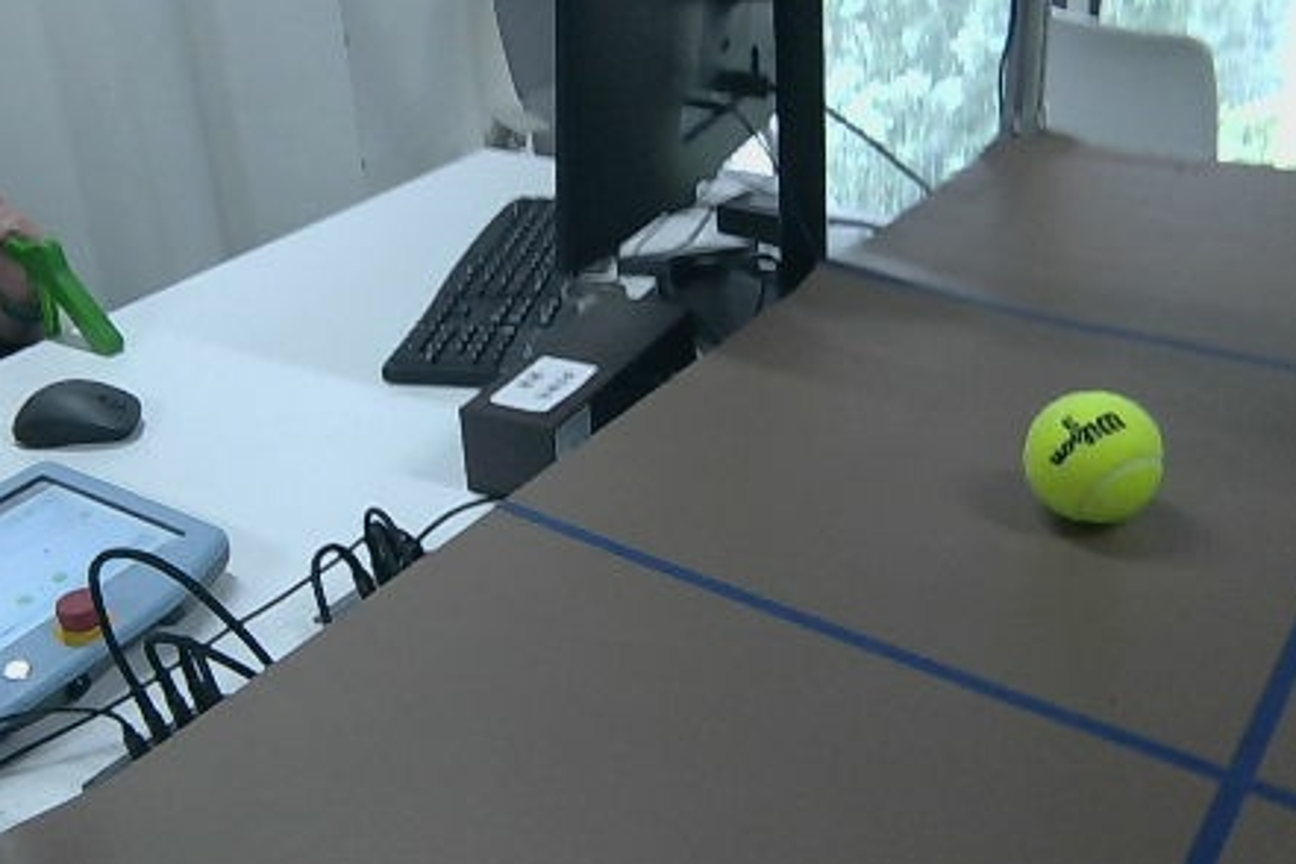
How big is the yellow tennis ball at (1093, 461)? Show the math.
True size ≈ 6.7 cm
Edges: (1093, 392), (1093, 521)
Apparent size = 521 − 392 = 129 px
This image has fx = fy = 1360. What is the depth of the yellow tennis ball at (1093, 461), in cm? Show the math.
Distance from the camera = focal length × true size / apparent size = 1360 × 6.7 / 129 = 70.6 cm
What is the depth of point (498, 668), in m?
0.66
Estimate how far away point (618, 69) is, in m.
1.00
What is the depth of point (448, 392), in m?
1.17
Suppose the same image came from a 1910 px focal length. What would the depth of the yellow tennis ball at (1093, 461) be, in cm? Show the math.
Distance from the camera = focal length × true size / apparent size = 1910 × 6.7 / 129 = 99.2 cm
